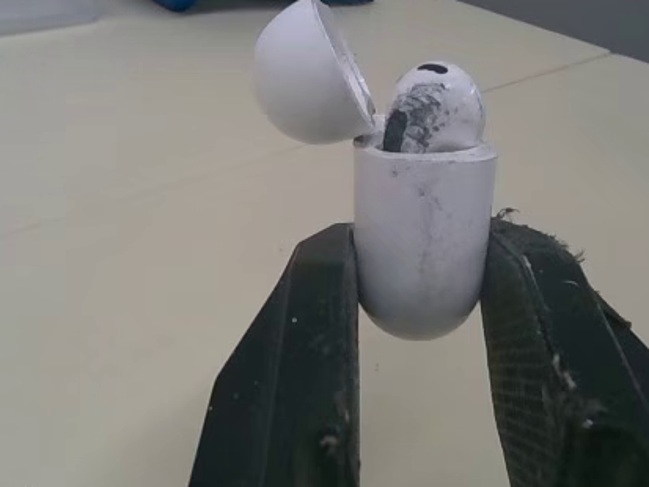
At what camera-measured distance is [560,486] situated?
0.063m

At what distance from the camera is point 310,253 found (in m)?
0.082

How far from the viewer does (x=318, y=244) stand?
0.084m

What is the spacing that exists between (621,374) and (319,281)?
35mm

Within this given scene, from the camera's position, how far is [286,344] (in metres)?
0.068

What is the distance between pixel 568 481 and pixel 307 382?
28 millimetres

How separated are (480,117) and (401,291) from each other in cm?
2.6

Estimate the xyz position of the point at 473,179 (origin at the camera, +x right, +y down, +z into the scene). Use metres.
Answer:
(0.019, -0.008, 0.078)

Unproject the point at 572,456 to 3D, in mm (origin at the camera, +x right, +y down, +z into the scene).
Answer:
(25, 21, 61)

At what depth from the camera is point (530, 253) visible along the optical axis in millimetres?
76

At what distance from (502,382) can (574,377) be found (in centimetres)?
1.8

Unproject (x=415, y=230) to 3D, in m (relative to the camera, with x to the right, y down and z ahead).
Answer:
(0.012, -0.002, 0.080)

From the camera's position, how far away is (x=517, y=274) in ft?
0.242

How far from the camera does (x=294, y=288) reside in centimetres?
7.5

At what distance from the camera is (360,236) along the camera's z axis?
0.087 meters

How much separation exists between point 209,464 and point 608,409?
0.128 feet

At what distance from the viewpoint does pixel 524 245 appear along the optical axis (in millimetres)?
78
